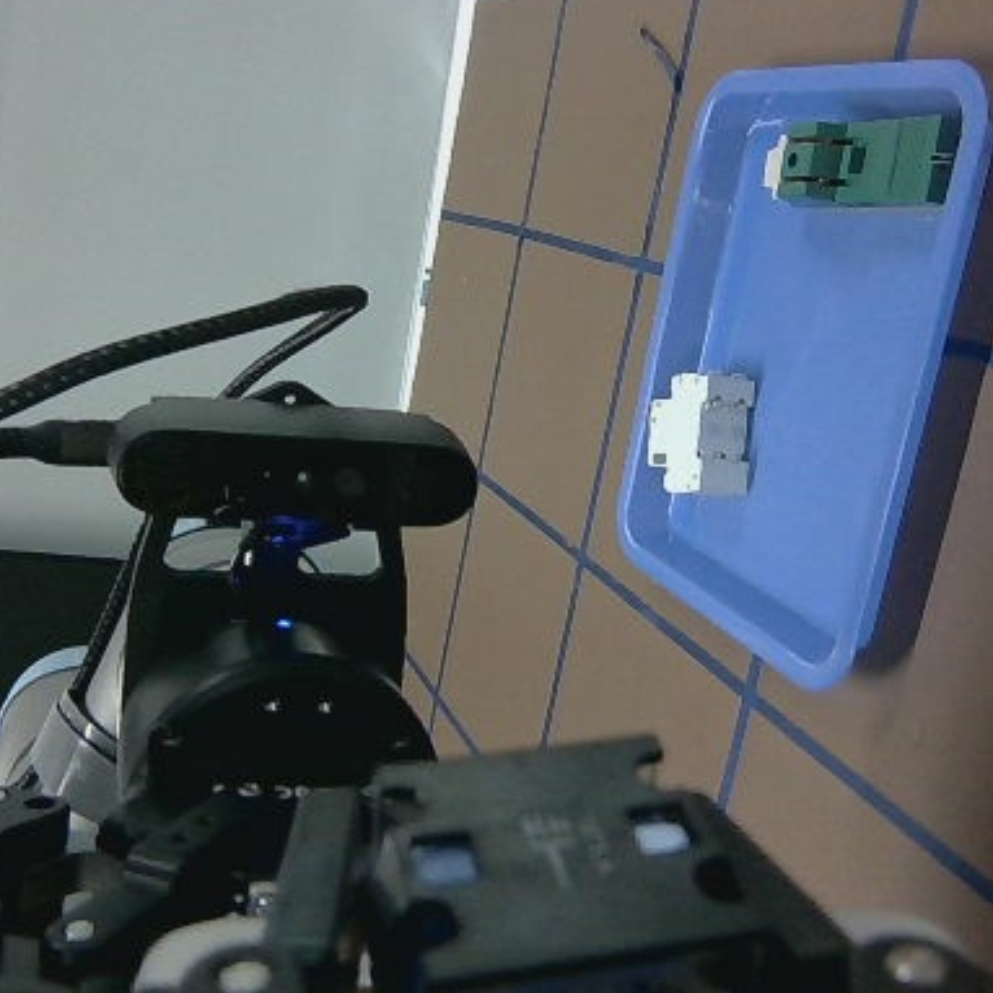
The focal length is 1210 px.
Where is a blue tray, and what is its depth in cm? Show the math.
Position in the image: (823, 304)
Edge pixels: (732, 632), (860, 66)
Size in pixels = √((860 - 732)² + (632 - 66)²) = 580 px
Real size ≈ 33.3 cm
Depth = focal length × real size / size in pixels = 1210 × 33.3 / 580 = 69.5 cm
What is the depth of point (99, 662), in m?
0.399
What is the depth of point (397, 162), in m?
2.207
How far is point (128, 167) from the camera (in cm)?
208.3
